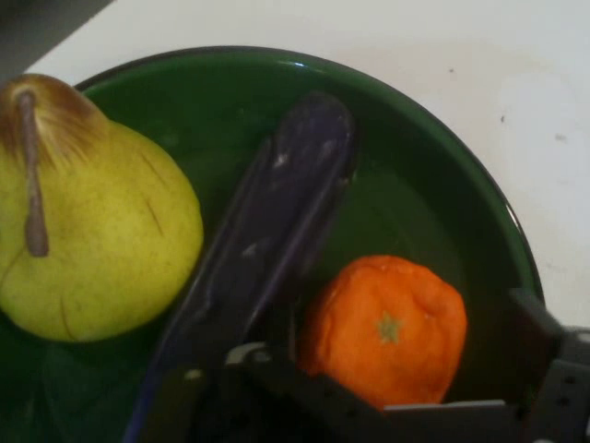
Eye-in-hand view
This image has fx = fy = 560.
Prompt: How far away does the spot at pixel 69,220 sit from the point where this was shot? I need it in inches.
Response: Around 6 in

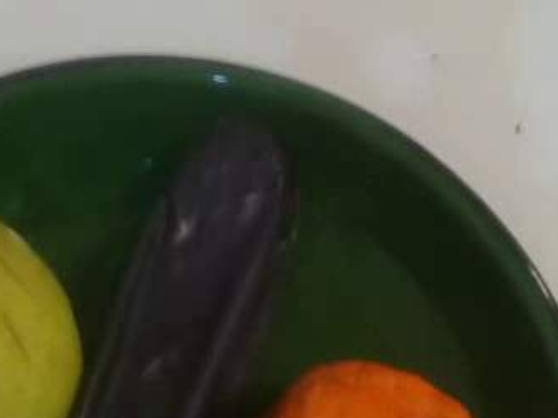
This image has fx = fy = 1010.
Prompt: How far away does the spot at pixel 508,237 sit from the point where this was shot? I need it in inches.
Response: Around 11 in

